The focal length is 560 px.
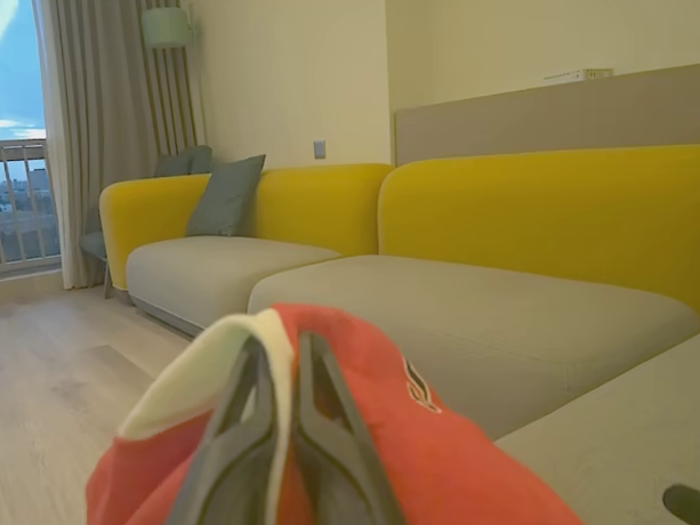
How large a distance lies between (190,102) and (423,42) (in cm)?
197.3

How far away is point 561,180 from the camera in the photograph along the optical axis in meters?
1.586

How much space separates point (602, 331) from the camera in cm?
108.9

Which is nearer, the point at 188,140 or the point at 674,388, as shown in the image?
the point at 674,388

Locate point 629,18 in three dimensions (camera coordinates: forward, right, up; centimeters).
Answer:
(200.7, 95.3, 83.8)

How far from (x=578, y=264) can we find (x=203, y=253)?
4.678 feet

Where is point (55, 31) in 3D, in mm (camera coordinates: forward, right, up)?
(3304, -1816, 1428)

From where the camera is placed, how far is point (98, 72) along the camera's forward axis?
350.1cm

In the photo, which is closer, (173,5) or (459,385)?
(459,385)

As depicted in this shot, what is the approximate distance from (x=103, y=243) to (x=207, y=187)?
0.817 m

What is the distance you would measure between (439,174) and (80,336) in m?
1.755

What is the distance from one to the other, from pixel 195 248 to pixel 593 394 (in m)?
1.914

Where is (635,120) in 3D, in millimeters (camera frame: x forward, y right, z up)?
(1656, 802, 402)

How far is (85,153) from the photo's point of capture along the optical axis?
3495mm

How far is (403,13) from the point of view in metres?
2.520

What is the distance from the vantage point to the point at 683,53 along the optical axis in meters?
1.891

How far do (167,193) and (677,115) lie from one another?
7.739 ft

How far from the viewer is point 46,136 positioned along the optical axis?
357.3cm

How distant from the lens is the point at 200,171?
3.593 meters

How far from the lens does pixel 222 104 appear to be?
143.82 inches

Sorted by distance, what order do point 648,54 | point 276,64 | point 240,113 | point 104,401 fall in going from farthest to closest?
point 240,113
point 276,64
point 648,54
point 104,401

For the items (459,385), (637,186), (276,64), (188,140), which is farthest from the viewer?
(188,140)

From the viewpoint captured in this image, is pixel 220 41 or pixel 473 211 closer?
pixel 473 211
